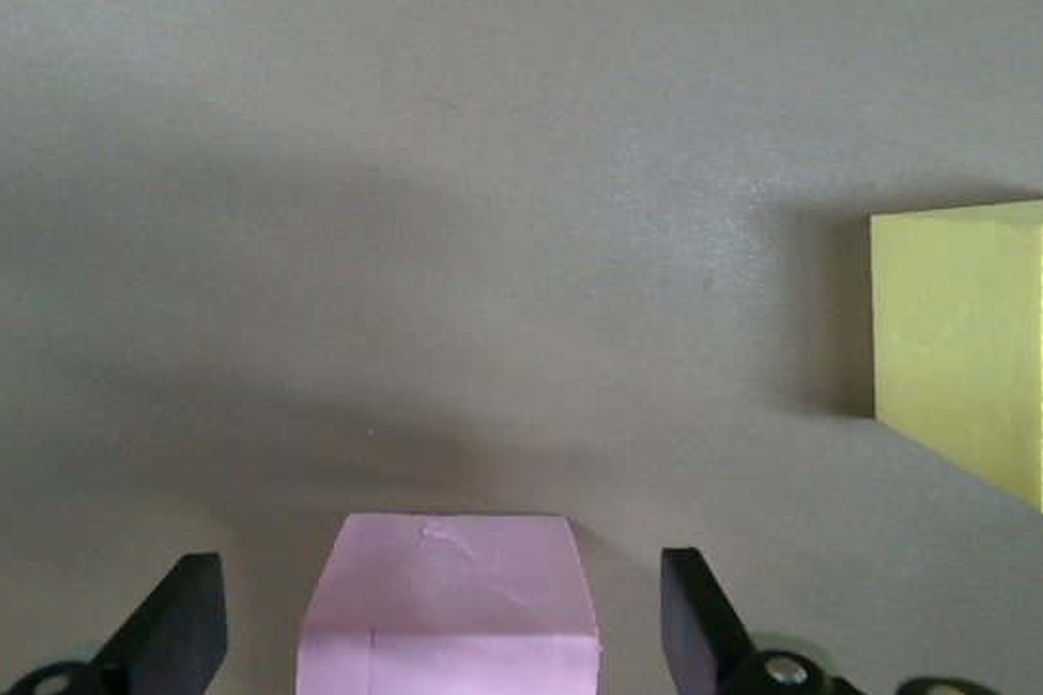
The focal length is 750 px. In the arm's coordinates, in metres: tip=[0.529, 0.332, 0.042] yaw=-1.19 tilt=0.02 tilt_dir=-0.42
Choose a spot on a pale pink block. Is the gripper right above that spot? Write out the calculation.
Pale pink block: pixel (448, 642)
Going straight down, the gripper lands at: (450, 483)
Gap right in the picture ≈ 0.002 m
Gap up in the picture ≈ -0.009 m
Picture right, in the arm's axes = (cos(yaw), sin(yaw)) = (cos(-1.19), sin(-1.19)) = (0.372, -0.928)
Picture up, in the arm's axes = (-sin(yaw), cos(yaw)) = (0.928, 0.372)
Move = gap right * picture right + gap up * picture up = 0.002 * (0.372, -0.928) + (-0.009) * (0.928, 0.372) = (-0.008, -0.005) m
Target = tip + move = (0.529, 0.332) + (-0.008, -0.005) = (0.521, 0.327) m
Distance to move = sqrt((-0.008)^2 + (-0.005)^2) = 0.009 m
Lined up (within 0.02 m)? 0.009 < 0.02, so yes
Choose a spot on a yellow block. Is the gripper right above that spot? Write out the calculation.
Yellow block: pixel (997, 344)
Going straight down, the gripper lands at: (450, 483)
Gap right in the picture ≈ 0.121 m
Gap up in the picture ≈ 0.046 m
Picture right, in the arm's axes = (cos(yaw), sin(yaw)) = (cos(-1.19), sin(-1.19)) = (0.372, -0.928)
Picture up, in the arm's axes = (-sin(yaw), cos(yaw)) = (0.928, 0.372)
Move = gap right * picture right + gap up * picture up = 0.121 * (0.372, -0.928) + 0.046 * (0.928, 0.372) = (0.088, -0.095) m
Target = tip + move = (0.529, 0.332) + (0.088, -0.095) = (0.617, 0.237) m
Distance to move = sqrt(0.088^2 + (-0.095)^2) = 0.129 m
Lined up (within 0.02 m)? 0.129 >= 0.02, so no
